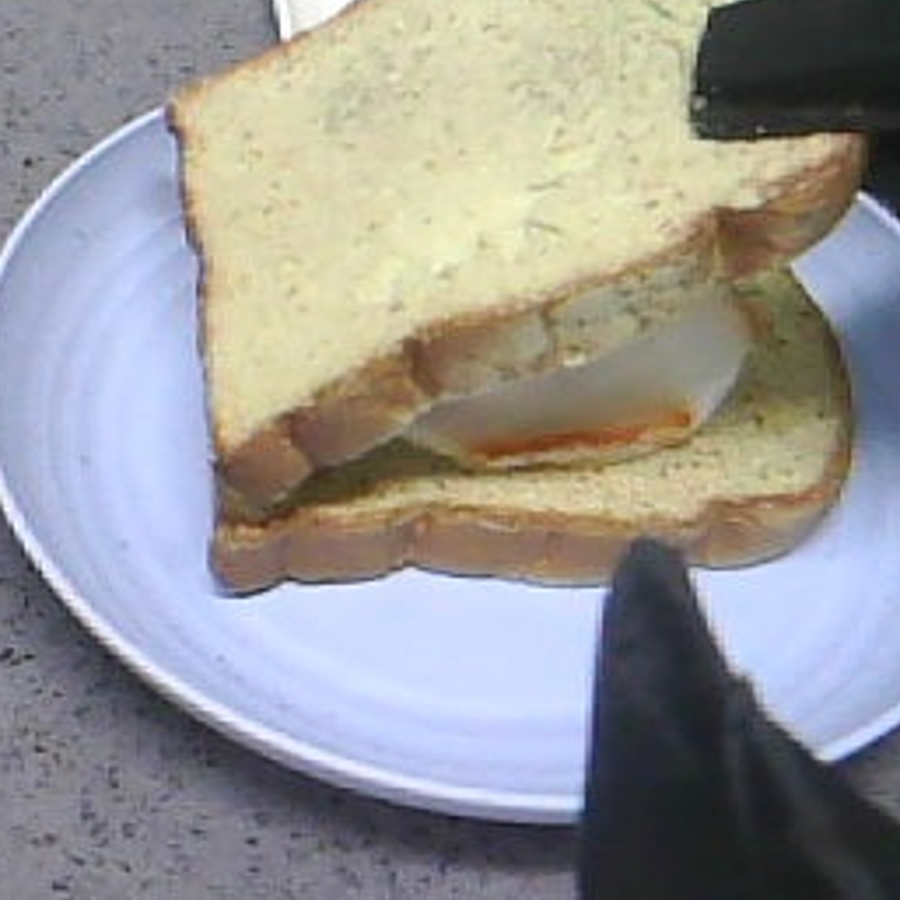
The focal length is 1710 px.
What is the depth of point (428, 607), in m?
0.355
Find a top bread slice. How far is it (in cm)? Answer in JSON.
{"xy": [453, 190], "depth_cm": 33.8}
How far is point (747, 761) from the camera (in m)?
0.097
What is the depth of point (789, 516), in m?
0.355
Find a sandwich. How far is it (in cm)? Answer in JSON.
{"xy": [516, 337], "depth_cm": 32.2}
